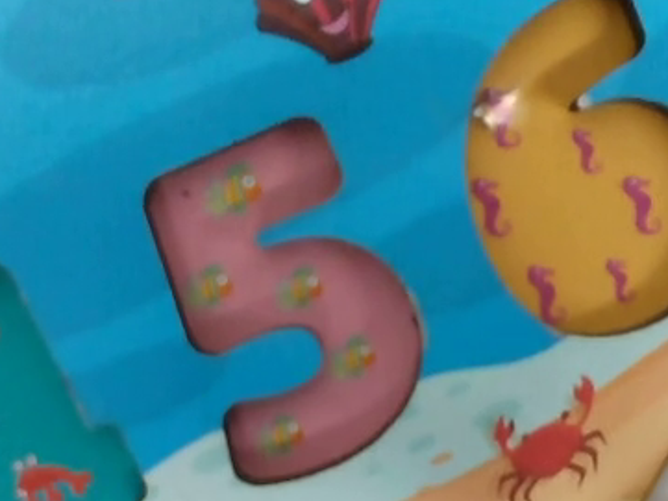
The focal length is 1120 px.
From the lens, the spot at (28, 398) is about 12.6 centimeters away.
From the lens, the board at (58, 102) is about 12.1 centimeters away.
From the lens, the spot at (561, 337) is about 12.3 centimeters away.
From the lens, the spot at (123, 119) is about 12.2 centimeters away.
